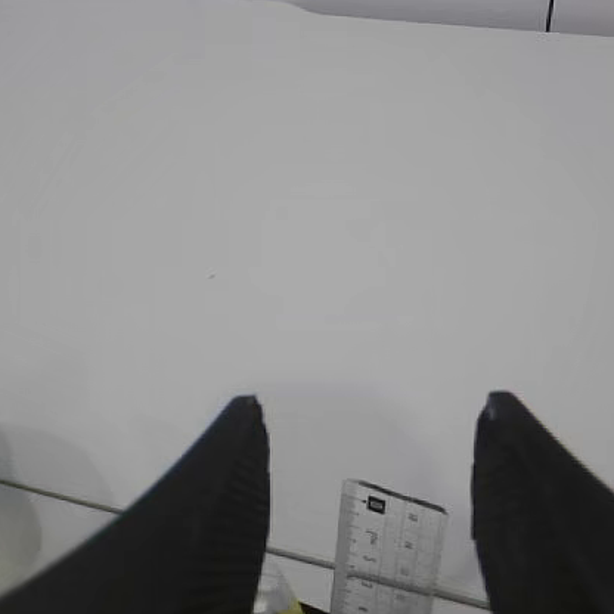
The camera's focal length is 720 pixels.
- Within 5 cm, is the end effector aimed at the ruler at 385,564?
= nope
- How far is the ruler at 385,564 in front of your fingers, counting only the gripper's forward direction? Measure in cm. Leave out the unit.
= 6
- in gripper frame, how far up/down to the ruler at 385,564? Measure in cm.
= 10 down
